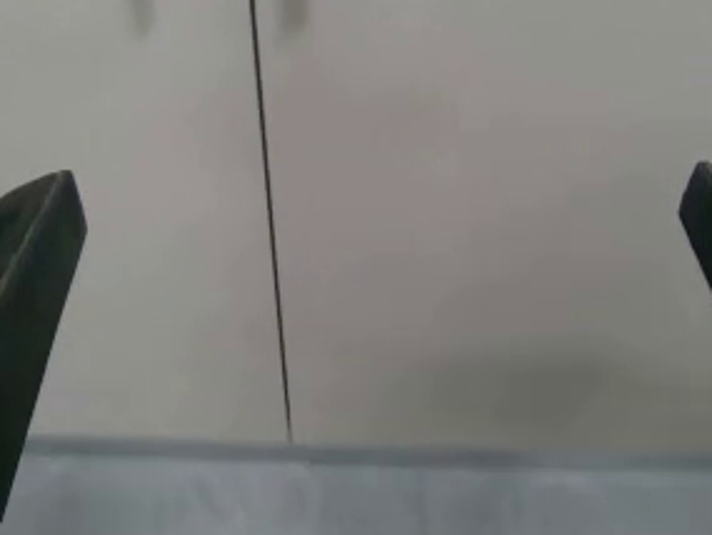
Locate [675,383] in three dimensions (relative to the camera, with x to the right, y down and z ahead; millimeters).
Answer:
(258, 93, 666)

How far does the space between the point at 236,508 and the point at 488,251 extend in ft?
1.44

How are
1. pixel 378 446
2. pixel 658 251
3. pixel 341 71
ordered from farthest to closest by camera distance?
pixel 378 446 > pixel 658 251 > pixel 341 71

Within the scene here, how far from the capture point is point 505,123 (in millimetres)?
469

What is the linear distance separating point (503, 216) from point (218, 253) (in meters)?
0.19

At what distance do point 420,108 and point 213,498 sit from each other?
0.53 metres

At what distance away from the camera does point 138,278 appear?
581mm

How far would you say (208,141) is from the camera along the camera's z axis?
0.48 meters

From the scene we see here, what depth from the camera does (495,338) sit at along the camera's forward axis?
625 mm

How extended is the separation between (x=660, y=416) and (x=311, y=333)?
0.31m

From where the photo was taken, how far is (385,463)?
0.85 m

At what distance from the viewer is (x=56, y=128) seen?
47.8cm

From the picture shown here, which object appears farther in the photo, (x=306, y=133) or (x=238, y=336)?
(x=238, y=336)

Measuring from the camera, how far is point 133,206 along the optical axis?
52.5cm

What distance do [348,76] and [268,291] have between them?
0.647 feet

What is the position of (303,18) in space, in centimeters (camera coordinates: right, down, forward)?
(-2.8, -13.1, 41.9)

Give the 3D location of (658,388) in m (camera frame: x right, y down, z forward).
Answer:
(0.246, 0.098, 0.672)

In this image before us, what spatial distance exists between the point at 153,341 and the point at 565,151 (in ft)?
1.15

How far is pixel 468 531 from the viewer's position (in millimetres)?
813

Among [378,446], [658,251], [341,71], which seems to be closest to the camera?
[341,71]

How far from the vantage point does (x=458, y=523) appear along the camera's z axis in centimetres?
81.7

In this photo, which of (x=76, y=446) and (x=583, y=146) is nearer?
(x=583, y=146)

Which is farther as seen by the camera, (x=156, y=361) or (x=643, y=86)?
(x=156, y=361)
